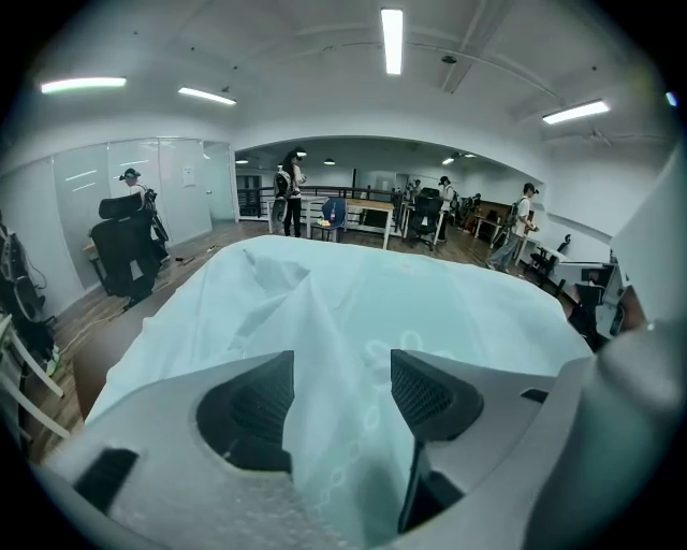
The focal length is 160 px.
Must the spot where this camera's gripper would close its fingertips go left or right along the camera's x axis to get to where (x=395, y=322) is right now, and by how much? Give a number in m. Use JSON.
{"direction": "right", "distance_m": 0.090}

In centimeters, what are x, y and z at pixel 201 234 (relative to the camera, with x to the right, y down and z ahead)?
(-354.7, -95.4, 322.9)

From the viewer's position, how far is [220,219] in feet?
12.730

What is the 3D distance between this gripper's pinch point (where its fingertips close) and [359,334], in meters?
0.162

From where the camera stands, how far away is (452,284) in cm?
41.3

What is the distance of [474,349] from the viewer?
22.6cm

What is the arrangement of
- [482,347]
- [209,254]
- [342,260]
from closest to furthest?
[482,347]
[342,260]
[209,254]

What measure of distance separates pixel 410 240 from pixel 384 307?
11.509ft

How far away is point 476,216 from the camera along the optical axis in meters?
4.688

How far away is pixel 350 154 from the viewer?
457.8 centimetres

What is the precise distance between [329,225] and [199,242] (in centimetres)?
290.1

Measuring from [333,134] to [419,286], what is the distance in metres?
3.902

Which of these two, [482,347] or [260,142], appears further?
[260,142]

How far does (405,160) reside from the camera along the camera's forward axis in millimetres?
4464

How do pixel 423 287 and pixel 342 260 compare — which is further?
pixel 342 260

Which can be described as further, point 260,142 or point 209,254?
point 260,142

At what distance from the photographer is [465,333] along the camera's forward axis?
0.857ft

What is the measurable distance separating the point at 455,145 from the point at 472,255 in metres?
2.336

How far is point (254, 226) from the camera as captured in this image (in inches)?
151.05

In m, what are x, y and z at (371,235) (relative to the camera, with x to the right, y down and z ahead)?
(0.638, -0.833, 3.548)

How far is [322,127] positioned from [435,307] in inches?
162.69

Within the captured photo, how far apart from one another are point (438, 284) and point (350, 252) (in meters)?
0.294

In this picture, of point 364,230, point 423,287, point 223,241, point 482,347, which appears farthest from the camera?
point 364,230

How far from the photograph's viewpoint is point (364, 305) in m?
0.327

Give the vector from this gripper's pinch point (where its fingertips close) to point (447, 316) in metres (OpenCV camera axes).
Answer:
(0.212, 0.039, 0.195)

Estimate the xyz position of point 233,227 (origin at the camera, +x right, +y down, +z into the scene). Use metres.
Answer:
(-2.954, -1.230, 3.790)

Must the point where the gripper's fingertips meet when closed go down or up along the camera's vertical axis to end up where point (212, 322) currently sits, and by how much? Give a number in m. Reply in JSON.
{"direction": "down", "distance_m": 0.039}
